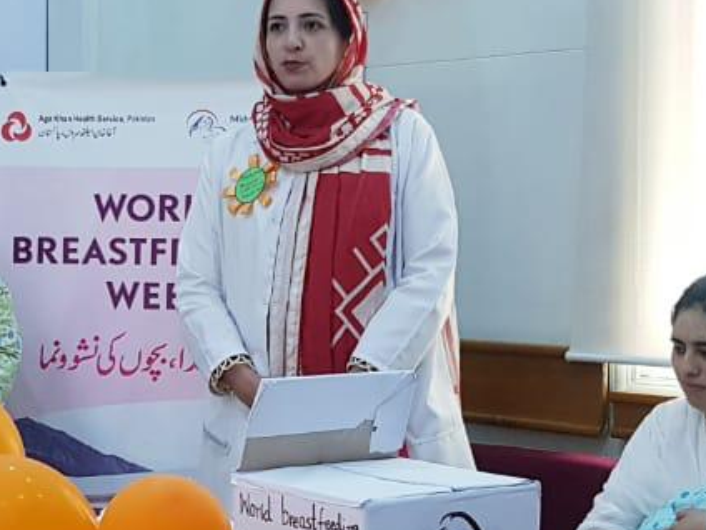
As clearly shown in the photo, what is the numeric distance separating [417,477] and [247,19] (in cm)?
311

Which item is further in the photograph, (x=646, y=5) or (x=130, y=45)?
(x=130, y=45)

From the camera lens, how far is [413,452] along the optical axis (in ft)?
9.88

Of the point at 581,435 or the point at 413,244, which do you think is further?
the point at 581,435

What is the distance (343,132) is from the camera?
2997mm

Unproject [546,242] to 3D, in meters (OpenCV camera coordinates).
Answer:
(0.47, -0.05, 3.80)

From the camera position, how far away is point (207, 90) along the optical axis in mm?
3694

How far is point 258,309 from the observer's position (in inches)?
120

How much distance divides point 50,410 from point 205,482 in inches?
25.7

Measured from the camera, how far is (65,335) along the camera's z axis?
3.60m

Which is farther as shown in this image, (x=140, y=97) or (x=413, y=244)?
(x=140, y=97)

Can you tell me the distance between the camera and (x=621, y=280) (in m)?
3.63

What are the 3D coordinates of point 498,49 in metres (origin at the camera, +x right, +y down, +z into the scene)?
(0.36, -0.54, 3.90)

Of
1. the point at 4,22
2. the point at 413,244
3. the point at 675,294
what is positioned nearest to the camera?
the point at 413,244

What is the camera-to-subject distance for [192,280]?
10.3 ft

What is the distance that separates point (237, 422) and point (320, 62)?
73 cm

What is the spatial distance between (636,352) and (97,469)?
1.29 meters

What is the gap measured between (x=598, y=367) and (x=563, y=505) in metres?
0.35

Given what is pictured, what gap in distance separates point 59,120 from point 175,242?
414mm

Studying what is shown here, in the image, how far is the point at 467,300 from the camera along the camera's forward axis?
13.1 feet

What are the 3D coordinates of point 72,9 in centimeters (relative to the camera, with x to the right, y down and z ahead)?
(-87, -79, 465)

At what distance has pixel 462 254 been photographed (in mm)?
3981

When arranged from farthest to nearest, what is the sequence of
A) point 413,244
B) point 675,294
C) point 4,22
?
point 4,22, point 675,294, point 413,244
